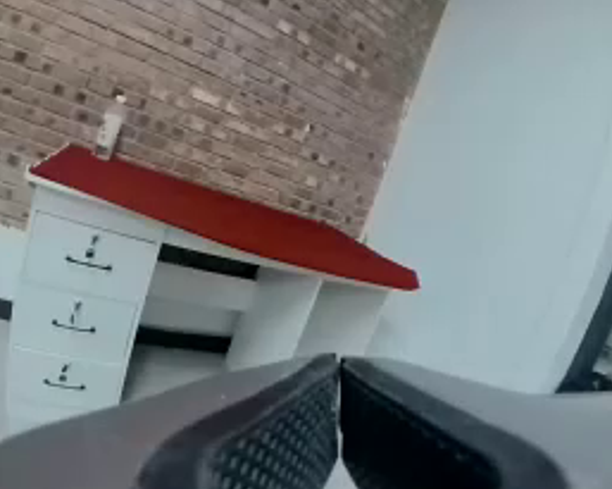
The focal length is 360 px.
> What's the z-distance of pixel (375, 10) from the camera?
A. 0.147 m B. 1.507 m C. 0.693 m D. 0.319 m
B
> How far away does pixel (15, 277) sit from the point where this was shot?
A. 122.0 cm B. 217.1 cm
A
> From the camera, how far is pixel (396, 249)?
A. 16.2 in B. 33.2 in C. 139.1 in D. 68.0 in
D
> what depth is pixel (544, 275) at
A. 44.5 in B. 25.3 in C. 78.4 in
A
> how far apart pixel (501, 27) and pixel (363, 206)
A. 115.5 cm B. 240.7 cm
A
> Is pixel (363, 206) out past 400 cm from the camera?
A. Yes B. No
B
